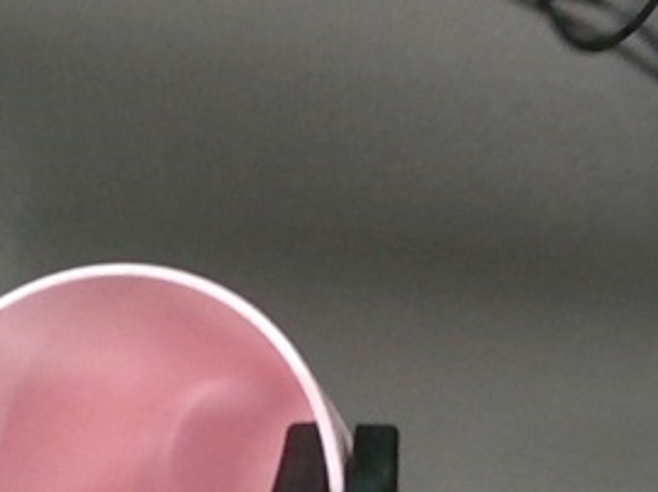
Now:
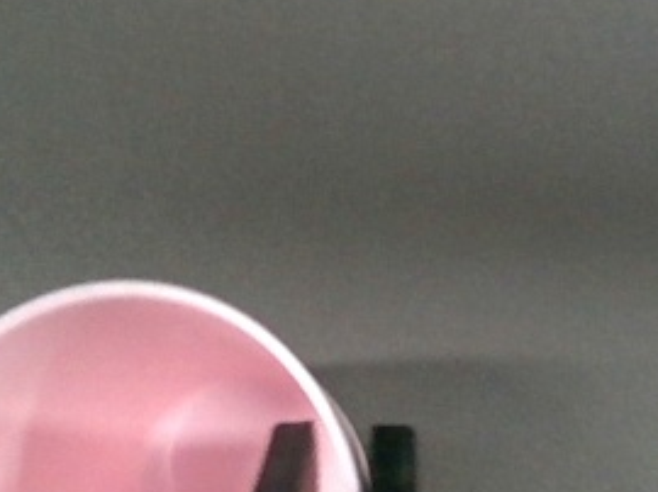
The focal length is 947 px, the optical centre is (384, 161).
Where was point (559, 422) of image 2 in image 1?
[431, 388]
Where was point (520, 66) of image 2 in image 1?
[427, 167]
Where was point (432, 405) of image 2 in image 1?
[356, 373]
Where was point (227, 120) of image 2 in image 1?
[241, 187]
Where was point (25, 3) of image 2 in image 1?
[116, 101]
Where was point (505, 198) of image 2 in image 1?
[411, 249]
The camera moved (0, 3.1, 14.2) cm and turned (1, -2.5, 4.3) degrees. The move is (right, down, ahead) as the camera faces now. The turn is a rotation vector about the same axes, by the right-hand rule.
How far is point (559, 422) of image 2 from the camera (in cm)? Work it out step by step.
In image 1: (431, 388)
Lens distortion: small
With the camera's turn undone = (431, 388) rotated by (-1, 2.5, -4.3) degrees = (490, 401)
Shift in x = 490 - 559 = -69 px
Pixels from centre = 490 - 384 = 106 px
Depth = (focal length * move right - pixels from centre * move ahead) / shift = (947 * 0 - 106 * 14.2) / (-69) = (0 - 1505.2) / (-69) = -1505.2 / (-69) = 21.8 cm
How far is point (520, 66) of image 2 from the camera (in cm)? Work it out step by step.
In image 1: (427, 167)
Lens distortion: small
With the camera's turn undone = (427, 167) rotated by (-1, 2.5, -4.3) degrees = (469, 179)
Shift in y = 179 - 66 = 113 px
Pixels from centre = 179 - 161 = 18 px
Depth = (focal length * move down - pixels from centre * move ahead) / shift = (947 * 3.1 - 18 * 14.2) / 113 = (2935.7 - 255.6) / 113 = 2680.1 / 113 = 23.7 cm
